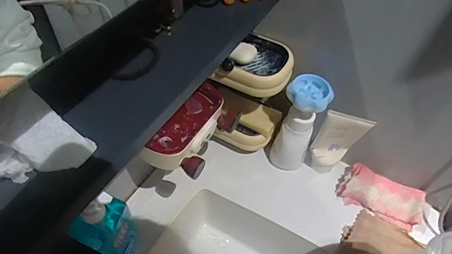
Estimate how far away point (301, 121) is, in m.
0.59
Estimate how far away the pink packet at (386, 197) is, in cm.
63.7
